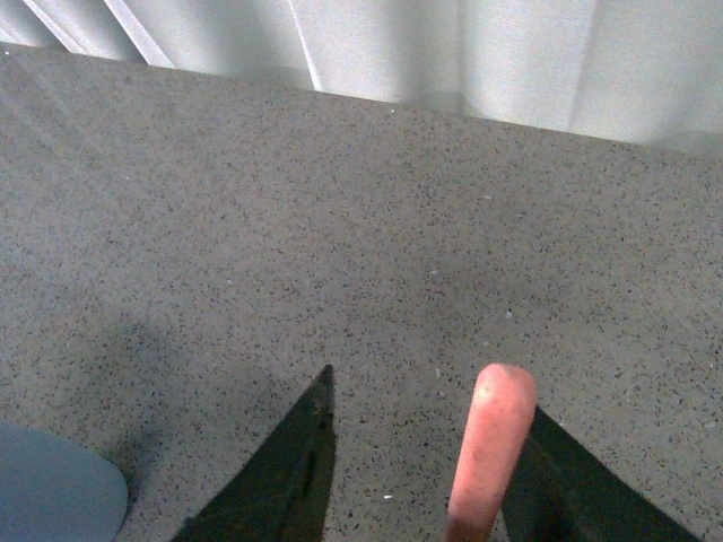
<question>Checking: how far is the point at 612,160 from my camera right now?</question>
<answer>30.3 centimetres.</answer>
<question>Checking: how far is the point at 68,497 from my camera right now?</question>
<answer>20.5 centimetres.</answer>
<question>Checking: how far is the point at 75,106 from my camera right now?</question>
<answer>46.2 centimetres.</answer>
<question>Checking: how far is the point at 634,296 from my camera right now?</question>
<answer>25.7 centimetres.</answer>
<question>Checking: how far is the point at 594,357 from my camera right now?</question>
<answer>24.5 centimetres.</answer>
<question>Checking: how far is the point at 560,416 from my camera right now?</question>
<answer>23.4 centimetres.</answer>
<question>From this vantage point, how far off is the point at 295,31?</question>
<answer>37.2 centimetres.</answer>
